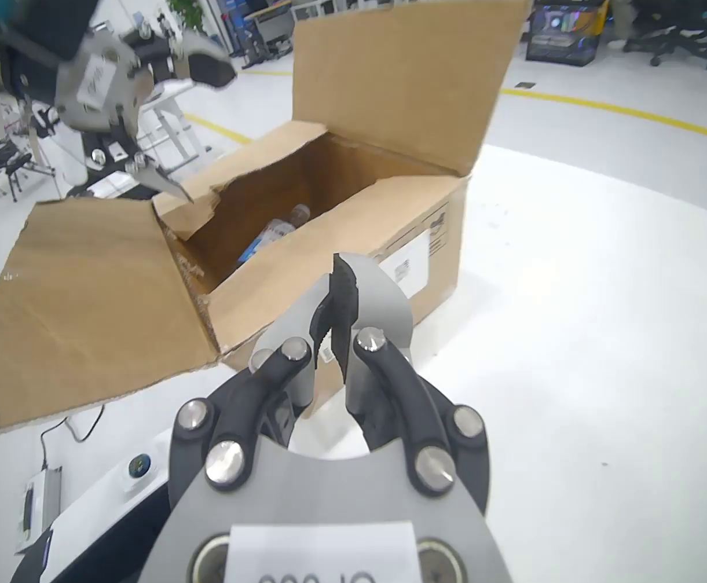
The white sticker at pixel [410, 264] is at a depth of 24.4cm.
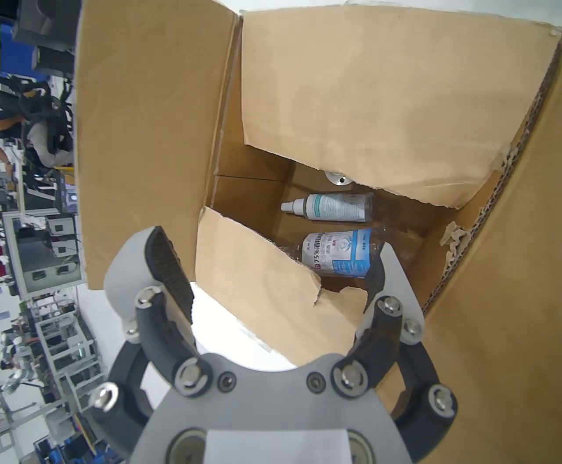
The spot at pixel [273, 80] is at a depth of 17.3cm.
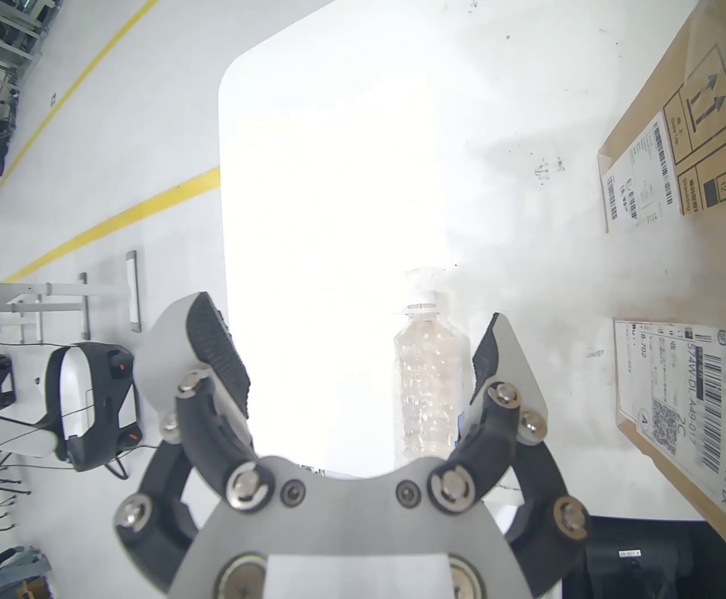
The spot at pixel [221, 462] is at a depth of 6.7cm.
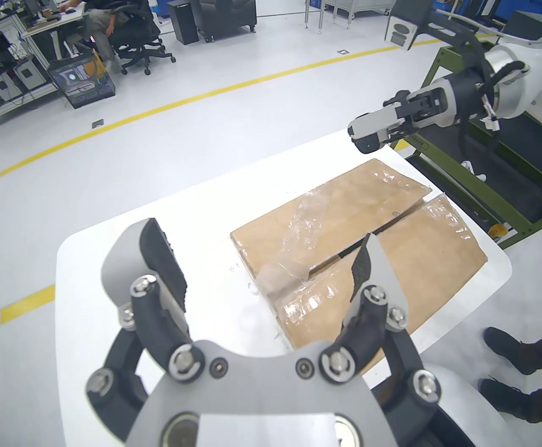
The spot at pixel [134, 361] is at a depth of 7.5cm.
